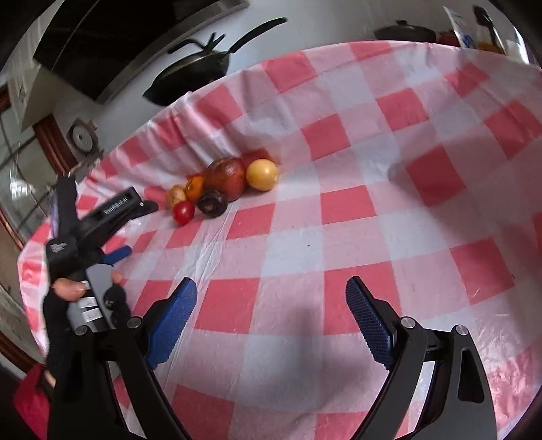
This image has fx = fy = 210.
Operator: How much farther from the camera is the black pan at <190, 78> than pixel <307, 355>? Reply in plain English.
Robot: 0.312 meters more distance.
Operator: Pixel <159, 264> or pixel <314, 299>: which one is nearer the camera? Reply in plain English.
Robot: Going with pixel <314, 299>.
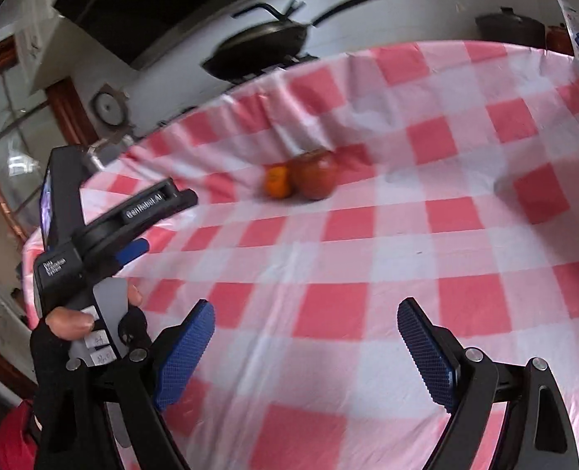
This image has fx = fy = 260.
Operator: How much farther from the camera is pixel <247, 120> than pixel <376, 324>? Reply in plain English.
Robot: 0.158 meters more distance.
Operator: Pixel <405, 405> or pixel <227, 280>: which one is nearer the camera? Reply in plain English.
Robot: Going with pixel <405, 405>.
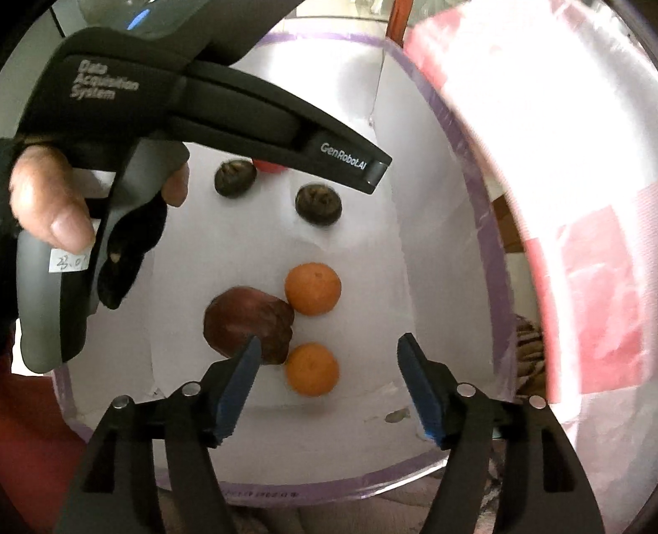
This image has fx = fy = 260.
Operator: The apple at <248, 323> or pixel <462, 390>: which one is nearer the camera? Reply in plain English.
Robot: Going with pixel <462, 390>.
